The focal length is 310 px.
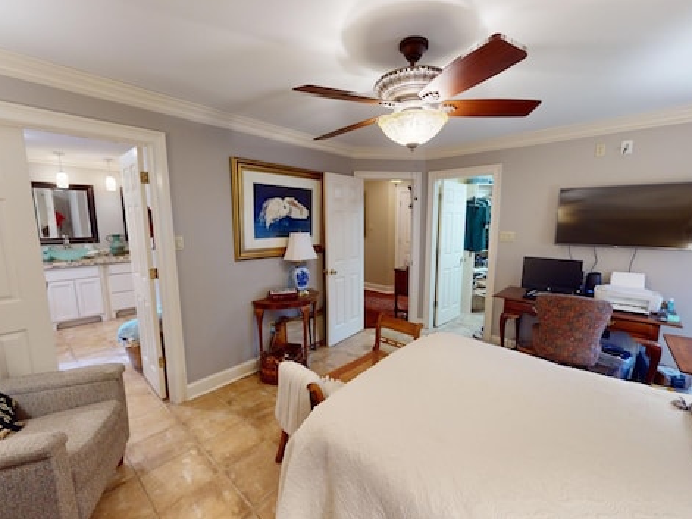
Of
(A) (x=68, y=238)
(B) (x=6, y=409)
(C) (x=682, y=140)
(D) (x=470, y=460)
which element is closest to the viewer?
(D) (x=470, y=460)

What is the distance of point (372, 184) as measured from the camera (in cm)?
597

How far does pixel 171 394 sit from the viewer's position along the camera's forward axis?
2.50m

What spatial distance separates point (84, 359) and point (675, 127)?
224 inches

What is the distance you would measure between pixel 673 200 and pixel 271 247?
3.32 metres

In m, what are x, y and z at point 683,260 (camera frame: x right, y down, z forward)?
(2.66, 0.01, 2.34)

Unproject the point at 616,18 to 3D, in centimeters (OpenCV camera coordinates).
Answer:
(116, -103, 129)

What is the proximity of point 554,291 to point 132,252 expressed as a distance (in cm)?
375

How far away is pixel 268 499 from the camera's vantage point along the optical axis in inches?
64.2

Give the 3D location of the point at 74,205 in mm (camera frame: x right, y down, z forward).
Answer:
(-3732, -750, 4482)

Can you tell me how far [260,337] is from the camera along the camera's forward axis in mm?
2866

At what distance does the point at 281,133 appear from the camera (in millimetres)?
2884

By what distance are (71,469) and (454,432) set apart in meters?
1.53

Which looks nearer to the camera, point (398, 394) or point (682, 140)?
point (398, 394)

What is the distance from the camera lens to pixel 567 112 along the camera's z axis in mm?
2389

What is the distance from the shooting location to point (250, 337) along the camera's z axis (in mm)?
2926

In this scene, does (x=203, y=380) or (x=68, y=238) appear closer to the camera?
(x=203, y=380)

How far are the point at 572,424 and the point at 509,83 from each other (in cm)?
185

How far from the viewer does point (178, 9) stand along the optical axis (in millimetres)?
1325

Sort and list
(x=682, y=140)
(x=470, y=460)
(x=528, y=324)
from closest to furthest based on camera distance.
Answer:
(x=470, y=460) < (x=682, y=140) < (x=528, y=324)

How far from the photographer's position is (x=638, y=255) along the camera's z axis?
2.52 m

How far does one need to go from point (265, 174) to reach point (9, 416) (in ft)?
7.14

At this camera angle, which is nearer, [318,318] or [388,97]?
[388,97]
